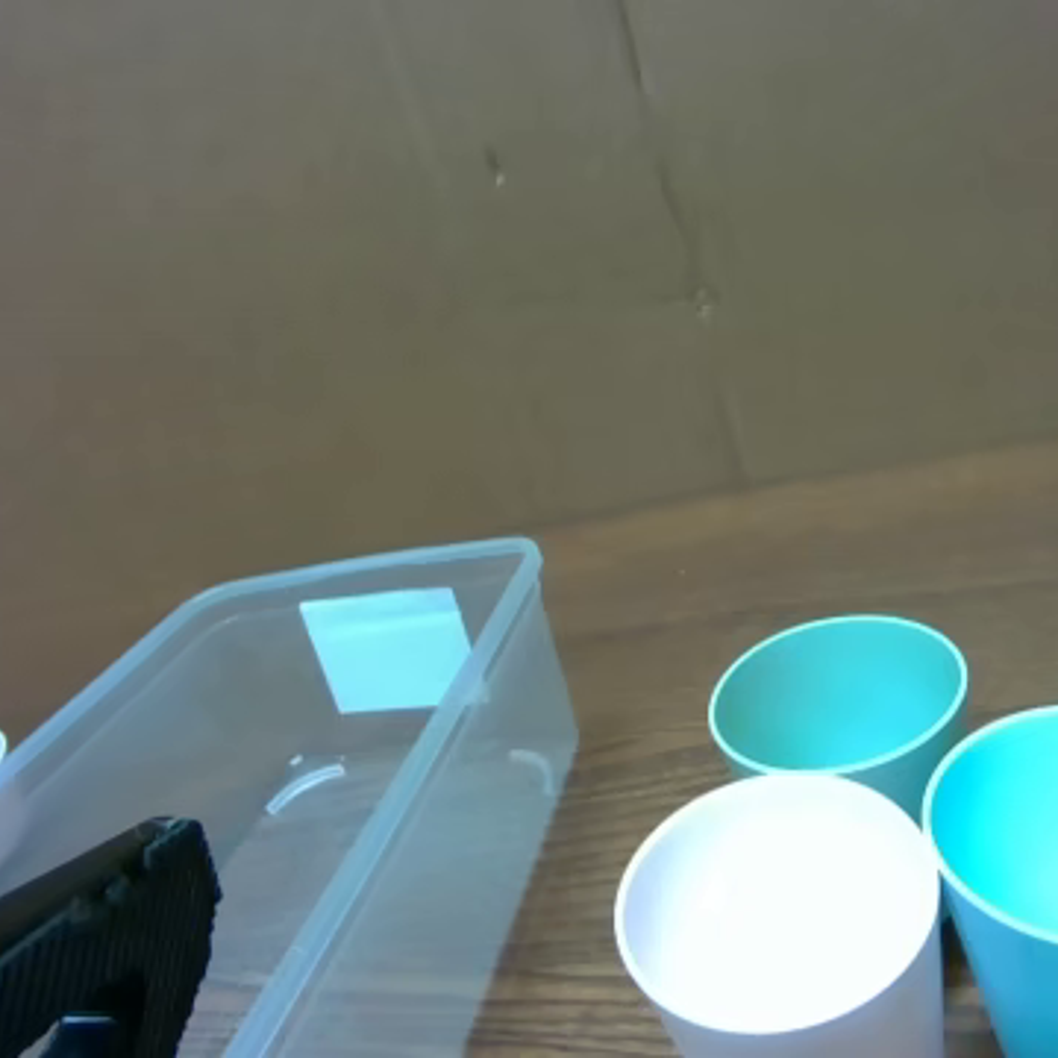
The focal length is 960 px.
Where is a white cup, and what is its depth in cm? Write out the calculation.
Position in the image: (783, 886)
Edge pixels: (615, 915), (936, 915)
Apparent size = 936 - 615 = 321 px
Physical size ≈ 7.4 cm
Distance from the camera = focal length * physical size / apparent size = 960 * 7.4 / 321 = 22.1 cm
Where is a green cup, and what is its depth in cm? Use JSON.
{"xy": [841, 700], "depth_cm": 32.7}
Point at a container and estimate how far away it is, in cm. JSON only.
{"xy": [330, 715], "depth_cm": 46.8}
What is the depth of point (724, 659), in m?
0.472
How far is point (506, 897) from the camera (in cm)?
34.8
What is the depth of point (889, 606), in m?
0.473
